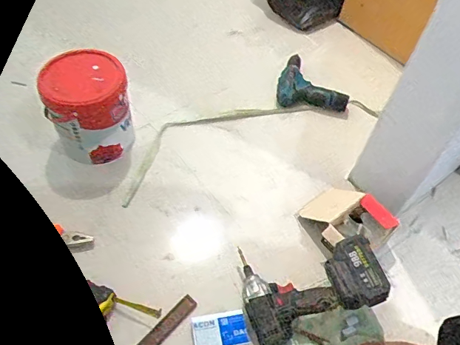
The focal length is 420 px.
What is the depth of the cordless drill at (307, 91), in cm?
116.3
